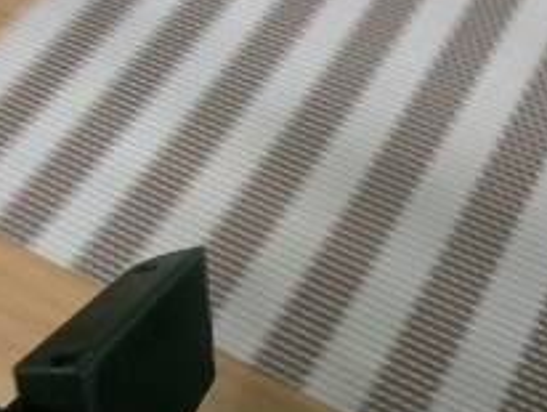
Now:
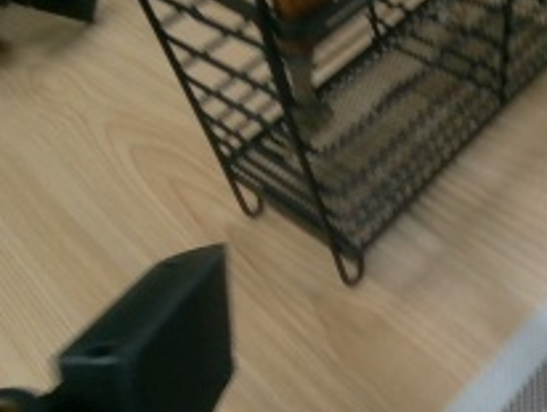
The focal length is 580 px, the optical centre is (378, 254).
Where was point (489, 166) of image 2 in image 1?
out of view
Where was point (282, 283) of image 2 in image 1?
out of view
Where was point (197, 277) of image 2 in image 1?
on the gripper
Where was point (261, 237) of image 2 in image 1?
out of view
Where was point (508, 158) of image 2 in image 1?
out of view
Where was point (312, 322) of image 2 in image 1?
out of view
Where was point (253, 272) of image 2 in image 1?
out of view
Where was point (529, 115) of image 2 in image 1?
out of view
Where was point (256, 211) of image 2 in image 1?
out of view
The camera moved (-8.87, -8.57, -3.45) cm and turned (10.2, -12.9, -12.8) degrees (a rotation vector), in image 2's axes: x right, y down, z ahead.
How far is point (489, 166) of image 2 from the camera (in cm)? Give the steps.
Match in image 1: out of view, so can't triangulate
Estimated depth ≈ 26.5 cm
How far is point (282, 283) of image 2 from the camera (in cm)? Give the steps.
Match in image 1: out of view, so can't triangulate
Estimated depth ≈ 24.3 cm
